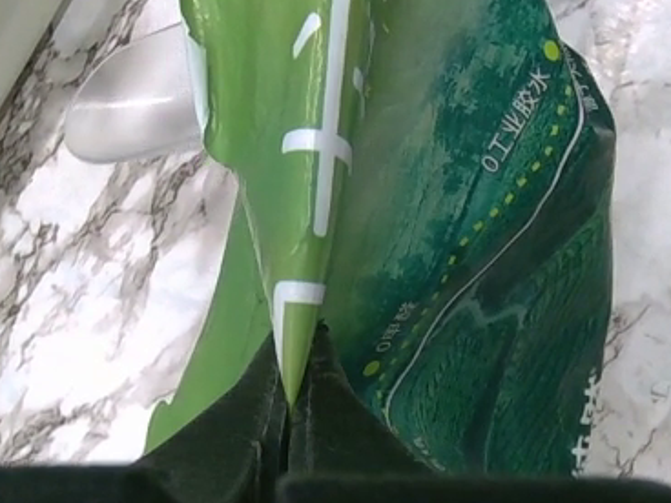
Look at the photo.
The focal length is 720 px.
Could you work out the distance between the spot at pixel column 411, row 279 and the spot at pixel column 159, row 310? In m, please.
~0.209 metres
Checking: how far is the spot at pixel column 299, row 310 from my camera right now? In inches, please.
~4.1 inches
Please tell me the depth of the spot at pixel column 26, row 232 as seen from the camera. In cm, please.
~35.5 centimetres
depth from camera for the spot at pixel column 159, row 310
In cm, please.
~32.8 centimetres
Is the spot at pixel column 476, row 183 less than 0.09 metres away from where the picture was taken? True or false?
False
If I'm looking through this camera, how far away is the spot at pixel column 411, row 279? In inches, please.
~5.7 inches
